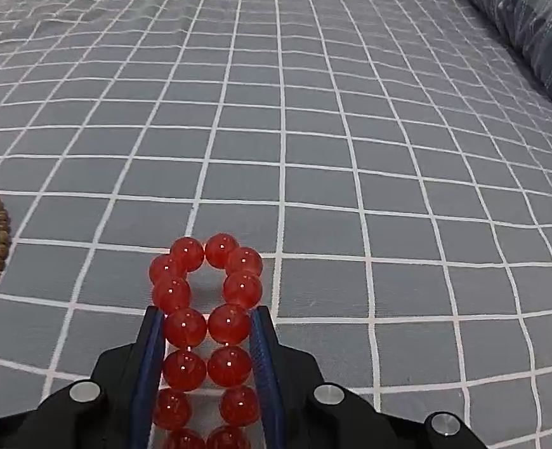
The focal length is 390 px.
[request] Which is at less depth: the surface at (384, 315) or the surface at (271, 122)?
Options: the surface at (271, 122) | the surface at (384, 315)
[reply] the surface at (384, 315)
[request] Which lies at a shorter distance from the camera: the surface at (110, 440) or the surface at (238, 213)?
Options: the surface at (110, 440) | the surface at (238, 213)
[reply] the surface at (110, 440)
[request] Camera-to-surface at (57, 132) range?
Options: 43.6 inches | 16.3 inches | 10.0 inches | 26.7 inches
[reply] 10.0 inches
